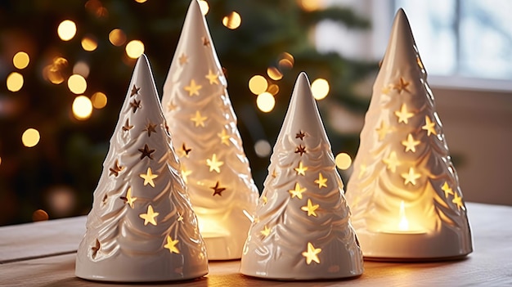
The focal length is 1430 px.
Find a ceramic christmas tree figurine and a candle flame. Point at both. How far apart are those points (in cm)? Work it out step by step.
Ceramic christmas tree figurine: pixel (406, 166), depth: about 113.1 cm
Candle flame: pixel (403, 218), depth: about 113.5 cm
Difference across the image: about 4.2 cm
Depth difference = 113.5 - 113.1 = 0.4 cm
Distance = sqrt(difference across the image^2 + depth difference^2) = sqrt(4.2^2 + 0.4^2) = 4.2 cm
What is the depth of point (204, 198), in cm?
113.1
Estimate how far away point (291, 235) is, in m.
1.038
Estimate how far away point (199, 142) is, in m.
1.130
